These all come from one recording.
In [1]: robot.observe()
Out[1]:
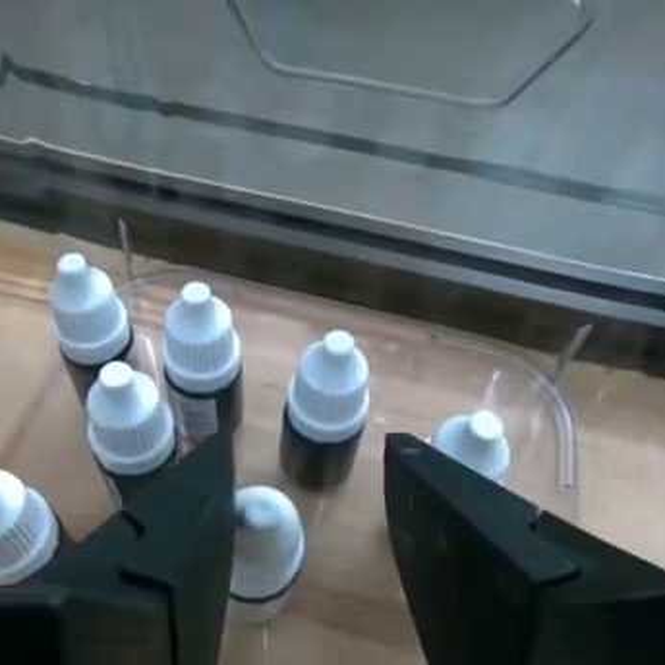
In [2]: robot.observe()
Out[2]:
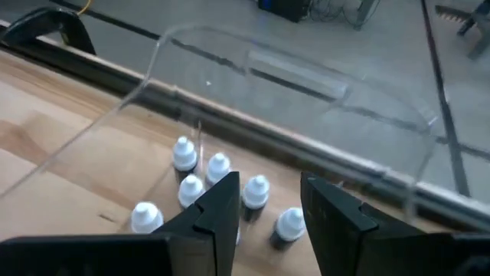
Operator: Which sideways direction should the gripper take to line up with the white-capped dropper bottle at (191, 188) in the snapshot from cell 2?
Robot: left
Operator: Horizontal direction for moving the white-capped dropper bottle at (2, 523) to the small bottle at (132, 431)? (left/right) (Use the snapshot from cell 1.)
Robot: right
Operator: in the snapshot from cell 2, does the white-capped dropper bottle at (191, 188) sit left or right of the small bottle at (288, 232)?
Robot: left
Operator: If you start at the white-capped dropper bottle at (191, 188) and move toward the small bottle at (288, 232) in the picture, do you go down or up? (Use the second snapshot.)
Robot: down
